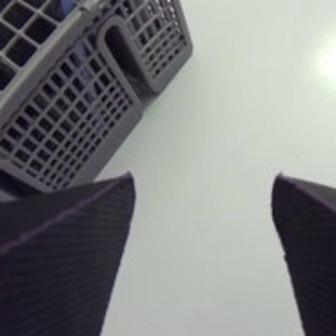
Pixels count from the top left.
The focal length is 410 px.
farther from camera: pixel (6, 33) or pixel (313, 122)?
pixel (313, 122)
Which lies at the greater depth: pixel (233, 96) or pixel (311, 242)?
pixel (233, 96)
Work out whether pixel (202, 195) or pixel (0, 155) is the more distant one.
pixel (202, 195)
